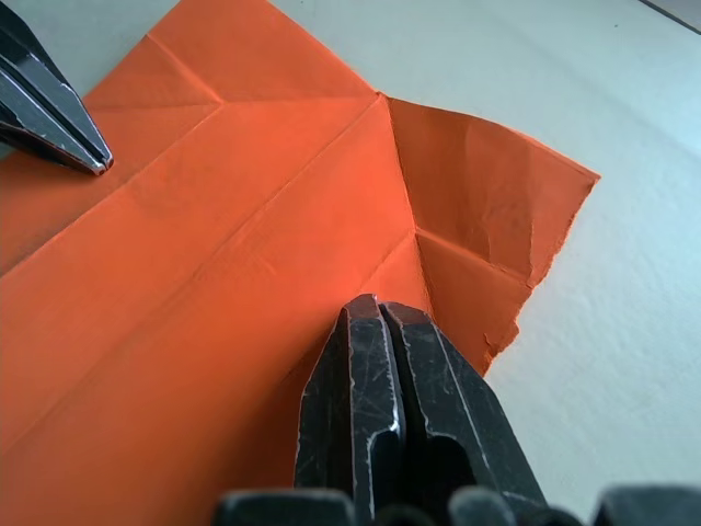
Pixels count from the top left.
Roughly how far is the point at 105,345 from the point at 205,166 in the actual scene? No need to be exact. Reply in plain English.
The distance separating the point at 105,345 and the point at 205,166 is roughly 55 mm.

how far apart the point at 150,295 and the point at 577,21
No need to be exact. Reply in plain English.
distance from the point at 150,295 to the point at 577,21 is roughly 186 mm

does the point at 403,317 sit further than 40 mm away from the lens
Yes or no?
Yes.

